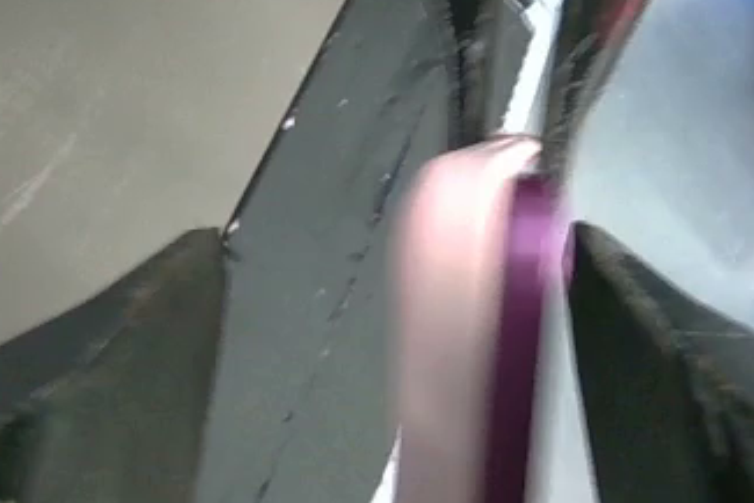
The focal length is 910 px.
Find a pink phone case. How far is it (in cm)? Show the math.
Location: (479, 237)
Endpoints: (398, 410), (532, 414)
Size in the image = sqrt((532 - 398)^2 + (414 - 410)^2) = 134 px
Physical size: about 1.8 cm
Distance from the camera = focal length * physical size / size in the image = 910 * 1.8 / 134 = 12.2 cm
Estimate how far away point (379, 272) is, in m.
0.40
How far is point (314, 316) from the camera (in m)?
0.37
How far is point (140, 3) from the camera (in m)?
0.34
